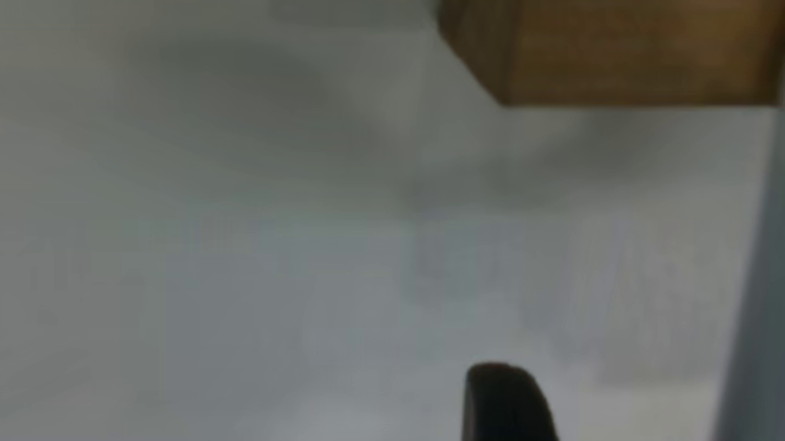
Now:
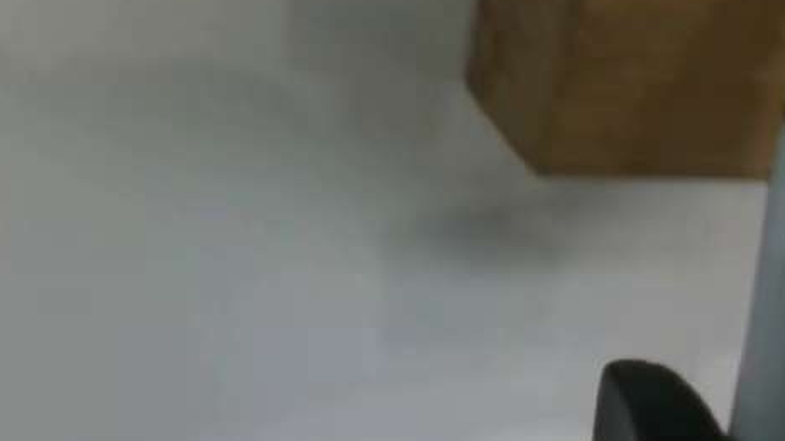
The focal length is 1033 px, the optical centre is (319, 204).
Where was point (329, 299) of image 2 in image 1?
[326, 248]
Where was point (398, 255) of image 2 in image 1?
[391, 203]
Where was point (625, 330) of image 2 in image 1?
[613, 272]
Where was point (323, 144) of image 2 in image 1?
[316, 96]
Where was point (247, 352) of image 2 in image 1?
[249, 300]
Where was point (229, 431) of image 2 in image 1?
[234, 378]
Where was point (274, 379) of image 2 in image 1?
[276, 326]
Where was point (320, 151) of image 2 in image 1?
[313, 102]
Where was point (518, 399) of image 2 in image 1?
[512, 342]
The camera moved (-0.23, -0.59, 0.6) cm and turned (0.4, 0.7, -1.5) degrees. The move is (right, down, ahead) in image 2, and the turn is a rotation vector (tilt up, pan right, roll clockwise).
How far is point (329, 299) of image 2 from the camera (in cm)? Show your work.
Same point in image 1: (326, 248)
Lens distortion: small
Corrected for the turn = (326, 248) rotated by (-0.4, -0.7, 1.5) degrees = (312, 255)
Parallax in y = 255 - 299 = -44 px
Pixels from centre = 255 - 204 = 51 px
Depth = (focal length * move down - pixels from centre * move ahead) / parallax = (1033 * (-0.59) - 51 * 0.6) / (-44) = (-609.47 - 30.6) / (-44) = -640.07 / (-44) = 14.5 cm
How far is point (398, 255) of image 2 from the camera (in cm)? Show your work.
Same point in image 1: (391, 203)
Lens distortion: small
Corrected for the turn = (391, 203) rotated by (-0.4, -0.7, 1.5) degrees = (378, 212)
Parallax in y = 212 - 255 = -43 px
Pixels from centre = 212 - 204 = 8 px
Depth = (focal length * move down - pixels from centre * move ahead) / parallax = (1033 * (-0.59) - 8 * 0.6) / (-43) = (-609.47 - 4.8) / (-43) = -614.27 / (-43) = 14.3 cm
